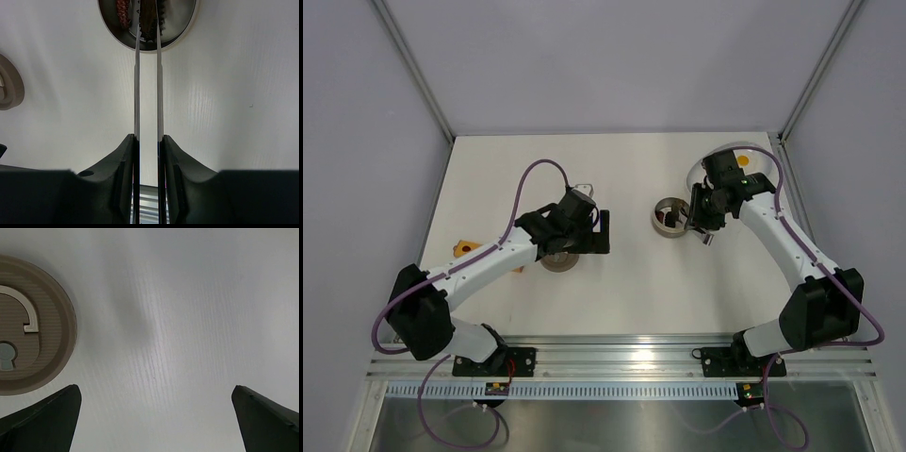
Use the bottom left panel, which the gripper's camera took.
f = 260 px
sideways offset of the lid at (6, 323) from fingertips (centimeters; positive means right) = -12.4
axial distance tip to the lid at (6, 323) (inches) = 3.0
